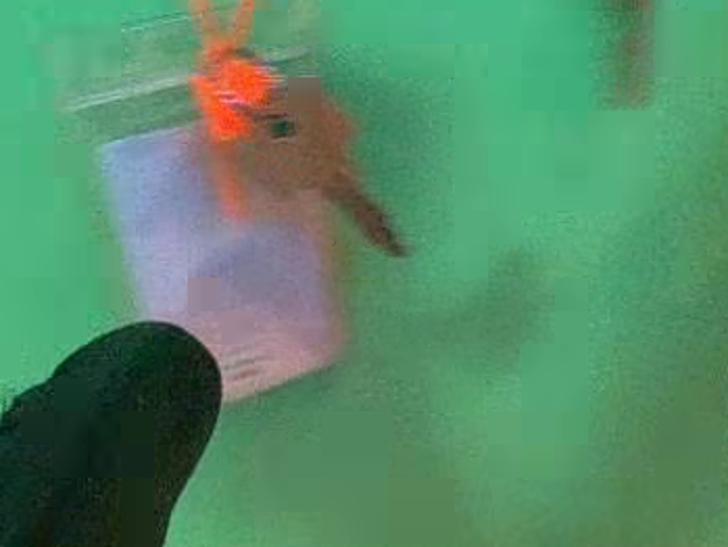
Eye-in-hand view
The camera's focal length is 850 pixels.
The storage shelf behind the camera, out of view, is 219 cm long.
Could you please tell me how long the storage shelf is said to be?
It is 219 cm long.
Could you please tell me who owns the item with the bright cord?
I'm sorry, but the photo can't show who owns it.
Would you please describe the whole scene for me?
The view is blurry and mostly green, with a pale, roughly rectangular item on the left. A bright orange cord and a brownish, key-like object lie over its upper part. A dark, rounded gripper finger reaches in from the lower left, and a blurred brownish shape is at the top right.
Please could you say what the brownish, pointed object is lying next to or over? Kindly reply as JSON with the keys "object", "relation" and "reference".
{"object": "brownish pointed object", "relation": "partly over", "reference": "pale rectangular item"}
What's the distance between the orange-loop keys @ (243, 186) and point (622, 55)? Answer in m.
0.096
